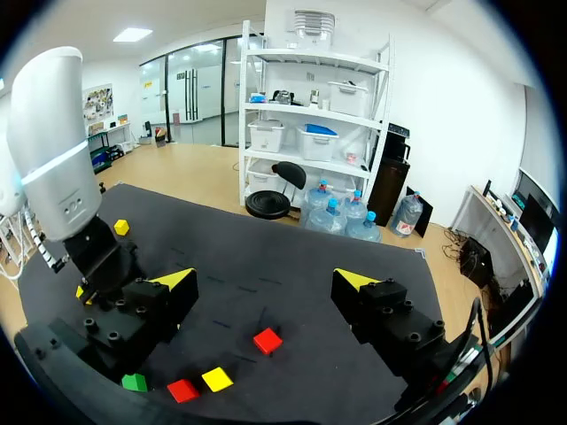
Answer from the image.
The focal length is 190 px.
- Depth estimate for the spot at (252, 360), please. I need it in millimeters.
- ~208 millimeters
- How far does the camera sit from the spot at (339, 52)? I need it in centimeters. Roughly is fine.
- ~111 centimeters
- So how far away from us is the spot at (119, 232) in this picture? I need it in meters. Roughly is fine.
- ~0.38 meters
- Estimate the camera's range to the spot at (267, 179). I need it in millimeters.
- ~1628 millimeters
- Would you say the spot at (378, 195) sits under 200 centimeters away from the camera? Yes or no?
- yes
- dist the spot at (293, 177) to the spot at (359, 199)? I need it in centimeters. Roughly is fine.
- ~53 centimeters
